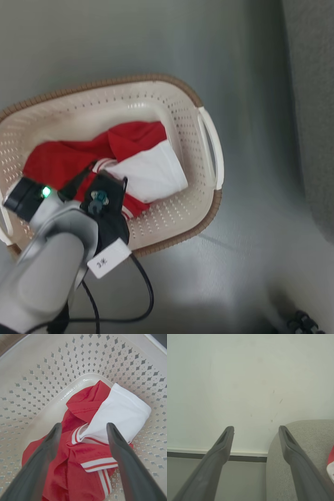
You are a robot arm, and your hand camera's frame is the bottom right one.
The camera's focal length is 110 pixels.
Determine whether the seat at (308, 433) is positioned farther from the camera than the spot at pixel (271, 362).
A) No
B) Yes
A) No
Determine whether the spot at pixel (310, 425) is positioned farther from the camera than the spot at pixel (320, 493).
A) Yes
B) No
A) Yes
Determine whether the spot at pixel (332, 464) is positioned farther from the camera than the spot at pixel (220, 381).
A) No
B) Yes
A) No
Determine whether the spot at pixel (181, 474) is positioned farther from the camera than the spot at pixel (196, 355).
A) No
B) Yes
B) Yes
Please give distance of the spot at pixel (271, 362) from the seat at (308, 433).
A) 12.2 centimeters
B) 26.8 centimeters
B) 26.8 centimeters
